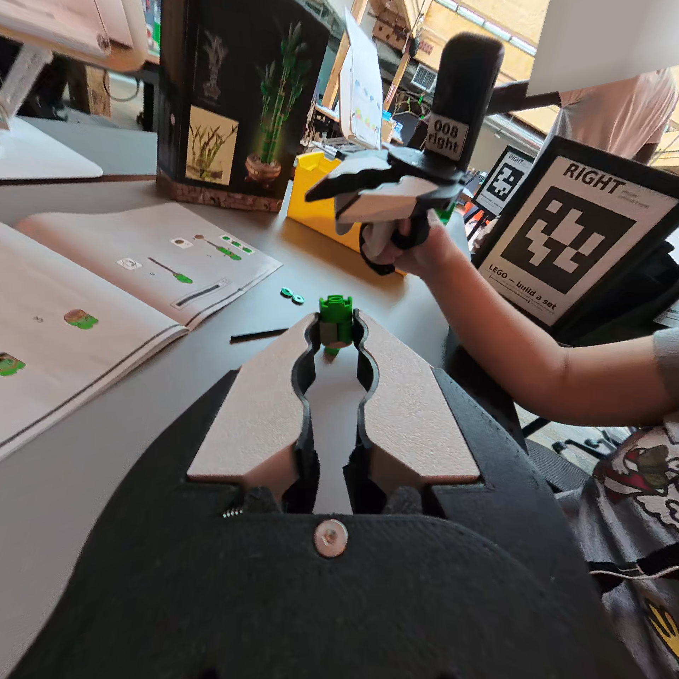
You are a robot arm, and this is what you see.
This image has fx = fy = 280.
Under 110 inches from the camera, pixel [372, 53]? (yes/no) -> Yes
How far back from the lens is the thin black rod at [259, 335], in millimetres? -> I'd say 280 millimetres.
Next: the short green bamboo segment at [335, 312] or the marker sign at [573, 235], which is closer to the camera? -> The short green bamboo segment is the nearer one.
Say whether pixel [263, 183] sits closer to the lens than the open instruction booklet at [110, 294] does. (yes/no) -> No
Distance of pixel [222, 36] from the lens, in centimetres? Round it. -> It's 32 centimetres away.
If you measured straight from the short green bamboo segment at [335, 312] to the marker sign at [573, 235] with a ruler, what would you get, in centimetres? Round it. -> Close to 64 centimetres.
